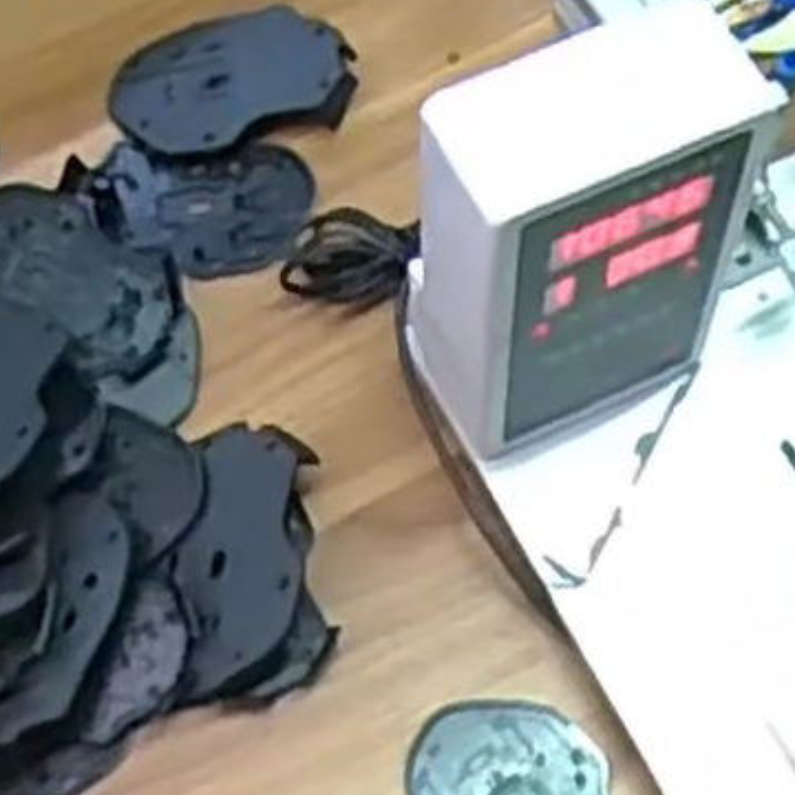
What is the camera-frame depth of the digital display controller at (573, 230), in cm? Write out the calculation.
Opposite edges: (697, 1), (485, 459)
Actual span across the view ≈ 19.1 cm
Span in the image = √((697 - 485)² + (459 - 1)²) = 505 px
Focal length ≈ 1620 px
Depth = focal length · actual span / span in the image = 1620 · 19.1 / 505 = 61.3 cm
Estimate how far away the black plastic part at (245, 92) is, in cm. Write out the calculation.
Opposite edges: (107, 112), (355, 52)
Actual span across the view ≈ 12.2 cm
Span in the image = √((355 - 107)² + (112 - 52)²) = 255 px
Depth = focal length · actual span / span in the image = 1620 · 12.2 / 255 = 77.5 cm
